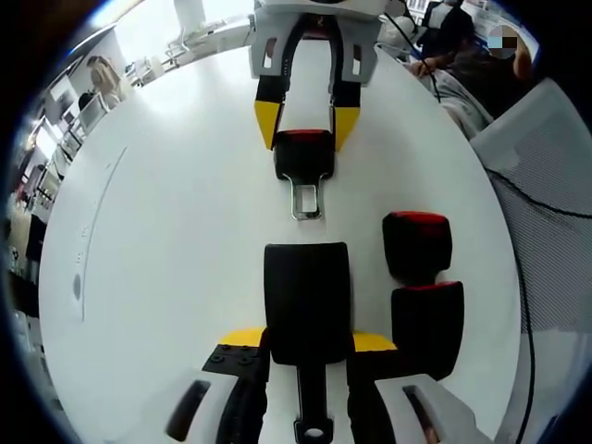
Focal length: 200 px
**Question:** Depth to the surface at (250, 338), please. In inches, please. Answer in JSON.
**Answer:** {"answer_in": 3.4}

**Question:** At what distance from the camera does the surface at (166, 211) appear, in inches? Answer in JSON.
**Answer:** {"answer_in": 6.1}

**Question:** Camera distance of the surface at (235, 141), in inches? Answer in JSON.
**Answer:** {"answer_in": 7.2}

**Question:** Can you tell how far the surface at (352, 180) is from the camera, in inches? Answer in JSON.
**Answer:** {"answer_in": 6.4}

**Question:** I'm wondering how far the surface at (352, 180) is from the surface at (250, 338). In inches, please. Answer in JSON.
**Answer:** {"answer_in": 5.6}

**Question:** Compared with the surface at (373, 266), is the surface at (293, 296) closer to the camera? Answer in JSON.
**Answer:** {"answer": true}

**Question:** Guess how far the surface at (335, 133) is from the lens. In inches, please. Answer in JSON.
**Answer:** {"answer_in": 6.0}

